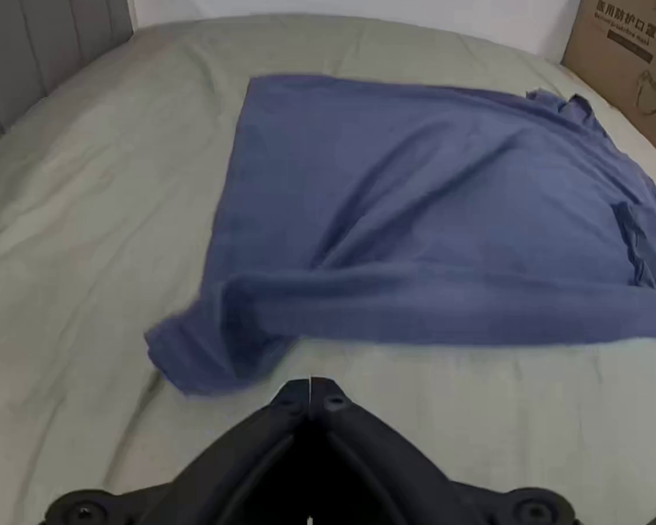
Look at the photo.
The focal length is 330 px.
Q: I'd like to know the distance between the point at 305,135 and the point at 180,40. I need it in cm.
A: 56.6 centimetres or so.
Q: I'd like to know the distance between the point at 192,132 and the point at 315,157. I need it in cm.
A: 14.8 centimetres or so.
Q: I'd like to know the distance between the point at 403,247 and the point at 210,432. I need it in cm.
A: 17.0 centimetres or so.
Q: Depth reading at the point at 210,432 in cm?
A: 15.3 centimetres.
